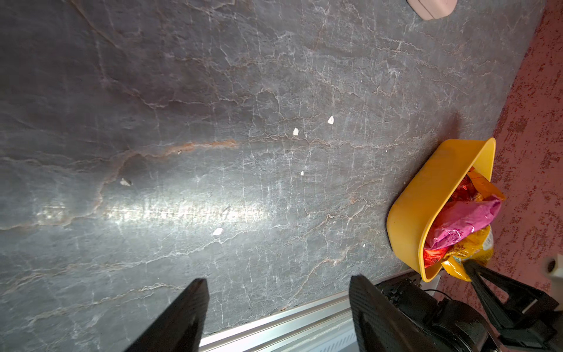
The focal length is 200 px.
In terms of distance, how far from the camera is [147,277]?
158 millimetres

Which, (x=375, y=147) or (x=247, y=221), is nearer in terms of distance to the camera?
(x=247, y=221)

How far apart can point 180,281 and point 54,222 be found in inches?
3.78

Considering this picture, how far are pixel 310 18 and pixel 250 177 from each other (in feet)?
0.466

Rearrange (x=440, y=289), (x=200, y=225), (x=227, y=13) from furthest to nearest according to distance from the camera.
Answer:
1. (x=440, y=289)
2. (x=200, y=225)
3. (x=227, y=13)

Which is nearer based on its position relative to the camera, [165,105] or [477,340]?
[165,105]

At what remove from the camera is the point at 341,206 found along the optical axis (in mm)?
268

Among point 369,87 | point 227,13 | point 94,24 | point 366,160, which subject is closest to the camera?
point 94,24

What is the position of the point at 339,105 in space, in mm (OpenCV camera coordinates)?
(68, -72, 219)

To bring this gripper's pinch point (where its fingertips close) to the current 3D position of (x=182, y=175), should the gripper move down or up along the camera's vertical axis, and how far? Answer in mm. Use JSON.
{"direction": "up", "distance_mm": 50}

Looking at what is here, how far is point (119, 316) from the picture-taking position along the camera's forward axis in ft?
0.508

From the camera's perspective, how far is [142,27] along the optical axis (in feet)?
0.390

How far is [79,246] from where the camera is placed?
0.130m

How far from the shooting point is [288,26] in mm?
166

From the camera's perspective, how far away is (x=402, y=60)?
256mm

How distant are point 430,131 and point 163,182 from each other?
412 mm

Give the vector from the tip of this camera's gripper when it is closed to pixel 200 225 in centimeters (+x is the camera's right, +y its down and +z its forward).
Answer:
(-6.8, -0.9, 7.5)

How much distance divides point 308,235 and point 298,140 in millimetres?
115

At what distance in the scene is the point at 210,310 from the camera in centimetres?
19.8

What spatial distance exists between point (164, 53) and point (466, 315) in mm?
544

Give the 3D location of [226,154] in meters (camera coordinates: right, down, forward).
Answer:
(-0.044, -0.016, 0.166)

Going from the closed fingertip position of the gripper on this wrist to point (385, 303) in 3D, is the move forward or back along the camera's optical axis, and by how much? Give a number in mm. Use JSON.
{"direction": "back", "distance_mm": 21}

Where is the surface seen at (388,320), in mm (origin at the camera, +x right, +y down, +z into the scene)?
(37, 46, 66)

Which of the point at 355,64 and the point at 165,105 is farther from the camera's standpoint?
the point at 355,64

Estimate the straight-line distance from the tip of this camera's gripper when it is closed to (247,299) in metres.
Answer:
0.154

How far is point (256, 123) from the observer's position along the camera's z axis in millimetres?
173

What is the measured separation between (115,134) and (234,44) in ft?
0.328
